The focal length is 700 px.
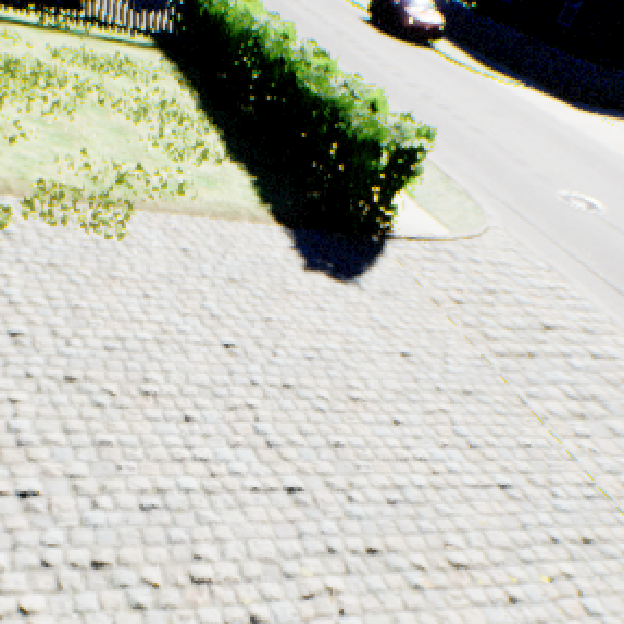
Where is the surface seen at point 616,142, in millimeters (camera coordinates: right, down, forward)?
(9925, -5252, 26941)

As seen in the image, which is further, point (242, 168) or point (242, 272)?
point (242, 168)

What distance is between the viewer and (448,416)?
861cm

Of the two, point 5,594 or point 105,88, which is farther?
point 105,88

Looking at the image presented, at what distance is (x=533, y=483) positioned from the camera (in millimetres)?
7906

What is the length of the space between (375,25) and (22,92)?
26.1 meters

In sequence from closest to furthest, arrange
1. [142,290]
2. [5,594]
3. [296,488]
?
[5,594], [296,488], [142,290]

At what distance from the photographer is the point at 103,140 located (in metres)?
13.6

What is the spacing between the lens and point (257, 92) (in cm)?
1629

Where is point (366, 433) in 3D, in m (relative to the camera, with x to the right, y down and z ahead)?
(0.58, 1.38, 7.78)

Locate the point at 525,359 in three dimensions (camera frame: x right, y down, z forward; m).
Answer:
(2.95, 0.78, 10.49)

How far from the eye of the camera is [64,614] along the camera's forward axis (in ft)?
15.0

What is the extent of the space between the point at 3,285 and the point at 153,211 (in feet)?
11.8

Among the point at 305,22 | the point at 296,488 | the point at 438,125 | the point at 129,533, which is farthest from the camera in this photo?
the point at 305,22

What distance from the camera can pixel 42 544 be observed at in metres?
5.07

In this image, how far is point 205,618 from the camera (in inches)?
195

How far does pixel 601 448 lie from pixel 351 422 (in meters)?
3.28

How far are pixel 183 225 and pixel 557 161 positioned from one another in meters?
14.3

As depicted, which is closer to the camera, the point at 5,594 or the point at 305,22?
the point at 5,594

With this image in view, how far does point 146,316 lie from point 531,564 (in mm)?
5143

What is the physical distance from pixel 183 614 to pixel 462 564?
2782 millimetres

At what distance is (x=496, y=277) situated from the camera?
12899 millimetres

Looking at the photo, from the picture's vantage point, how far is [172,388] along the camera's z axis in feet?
24.4
